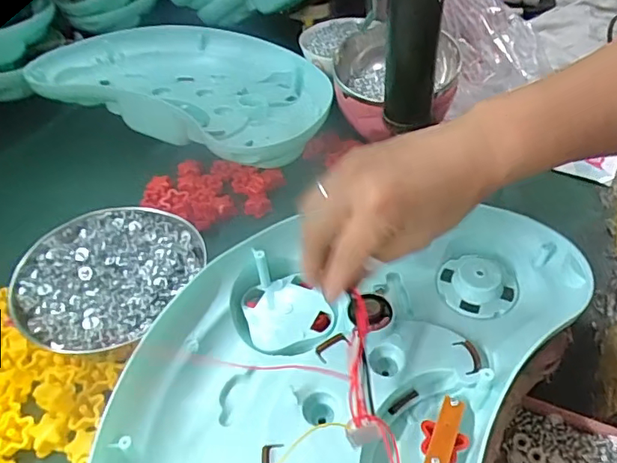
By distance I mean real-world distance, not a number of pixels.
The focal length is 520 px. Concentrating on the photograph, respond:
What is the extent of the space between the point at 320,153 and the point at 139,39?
0.299 meters

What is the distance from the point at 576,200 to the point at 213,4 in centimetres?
53.8

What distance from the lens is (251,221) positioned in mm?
471

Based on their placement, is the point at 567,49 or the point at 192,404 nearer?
the point at 192,404

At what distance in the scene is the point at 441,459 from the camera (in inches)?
10.99

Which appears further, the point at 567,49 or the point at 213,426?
the point at 567,49

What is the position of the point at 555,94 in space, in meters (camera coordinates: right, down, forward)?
(0.141, -0.078, 0.294)

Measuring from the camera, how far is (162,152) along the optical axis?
54.1 cm

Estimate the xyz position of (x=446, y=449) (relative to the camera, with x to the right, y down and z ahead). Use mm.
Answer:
(76, 120, 284)

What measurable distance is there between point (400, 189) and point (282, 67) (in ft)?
1.322

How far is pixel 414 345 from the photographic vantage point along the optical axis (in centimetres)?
32.1

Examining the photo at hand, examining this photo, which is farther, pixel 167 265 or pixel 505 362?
pixel 167 265

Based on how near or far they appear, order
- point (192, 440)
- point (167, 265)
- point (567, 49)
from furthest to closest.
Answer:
1. point (567, 49)
2. point (167, 265)
3. point (192, 440)

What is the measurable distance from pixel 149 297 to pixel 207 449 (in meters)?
0.119

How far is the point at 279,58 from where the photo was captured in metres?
0.623

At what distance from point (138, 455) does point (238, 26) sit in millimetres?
640

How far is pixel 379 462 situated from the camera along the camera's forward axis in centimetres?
29.4

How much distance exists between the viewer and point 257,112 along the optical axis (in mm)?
544

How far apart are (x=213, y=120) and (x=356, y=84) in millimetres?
155

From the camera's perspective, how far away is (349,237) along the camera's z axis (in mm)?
278

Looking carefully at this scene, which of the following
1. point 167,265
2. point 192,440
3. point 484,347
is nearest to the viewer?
point 192,440

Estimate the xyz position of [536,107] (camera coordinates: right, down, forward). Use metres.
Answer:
(0.128, -0.070, 0.290)

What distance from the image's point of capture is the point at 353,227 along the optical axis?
0.274 metres
